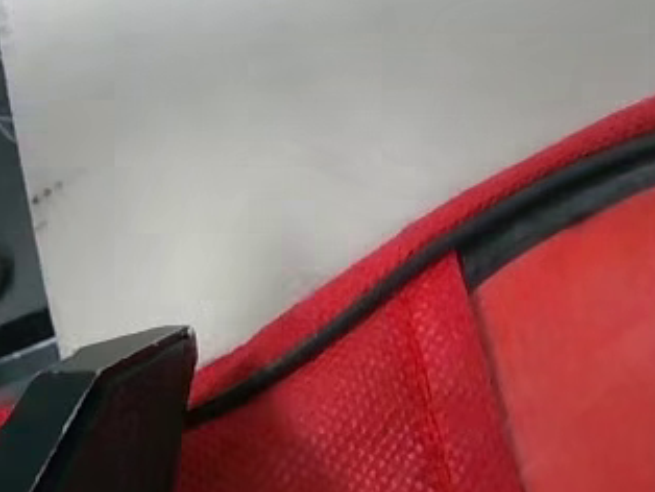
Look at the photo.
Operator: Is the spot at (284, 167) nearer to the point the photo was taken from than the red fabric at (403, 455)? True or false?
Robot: false
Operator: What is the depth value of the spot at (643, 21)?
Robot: 0.143 meters
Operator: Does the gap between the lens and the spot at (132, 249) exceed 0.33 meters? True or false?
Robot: false
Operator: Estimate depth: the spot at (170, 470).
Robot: 0.091 meters
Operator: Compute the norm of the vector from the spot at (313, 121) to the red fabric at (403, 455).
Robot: 0.064 meters
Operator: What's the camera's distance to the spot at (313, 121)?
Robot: 0.142 meters
